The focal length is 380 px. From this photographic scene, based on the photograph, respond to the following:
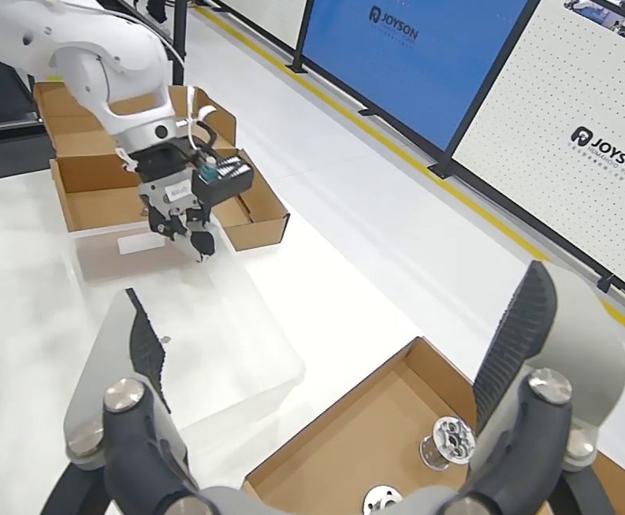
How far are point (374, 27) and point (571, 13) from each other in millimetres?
1071

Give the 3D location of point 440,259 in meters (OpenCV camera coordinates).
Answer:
(0.558, 0.033, 1.684)

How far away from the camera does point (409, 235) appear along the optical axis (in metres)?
1.755

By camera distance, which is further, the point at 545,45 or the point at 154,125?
the point at 545,45

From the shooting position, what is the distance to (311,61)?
2605 millimetres

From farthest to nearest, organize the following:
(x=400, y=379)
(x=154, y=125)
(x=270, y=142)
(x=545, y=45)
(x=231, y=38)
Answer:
(x=231, y=38) > (x=270, y=142) > (x=545, y=45) > (x=400, y=379) > (x=154, y=125)

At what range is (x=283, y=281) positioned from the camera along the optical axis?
0.635 meters

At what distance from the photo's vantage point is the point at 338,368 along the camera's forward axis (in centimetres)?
55.0

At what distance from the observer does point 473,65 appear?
1862mm

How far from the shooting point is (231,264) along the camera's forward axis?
54.8cm

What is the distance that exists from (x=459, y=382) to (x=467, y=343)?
0.958m

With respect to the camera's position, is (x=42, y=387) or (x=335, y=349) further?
(x=335, y=349)

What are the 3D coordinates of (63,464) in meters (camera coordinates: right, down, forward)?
(-0.254, 0.212, 0.402)

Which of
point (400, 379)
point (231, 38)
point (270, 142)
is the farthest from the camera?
point (231, 38)

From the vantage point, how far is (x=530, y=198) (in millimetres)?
1855

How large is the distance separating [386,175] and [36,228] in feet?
5.660

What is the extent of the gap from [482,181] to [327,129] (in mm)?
943

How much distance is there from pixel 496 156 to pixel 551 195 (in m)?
0.337

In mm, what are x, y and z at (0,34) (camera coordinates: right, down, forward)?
(-295, -208, 357)

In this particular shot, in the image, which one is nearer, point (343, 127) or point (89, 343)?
point (89, 343)

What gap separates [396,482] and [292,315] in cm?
26.1

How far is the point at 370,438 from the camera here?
489mm

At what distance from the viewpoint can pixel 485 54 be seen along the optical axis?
181.2 cm
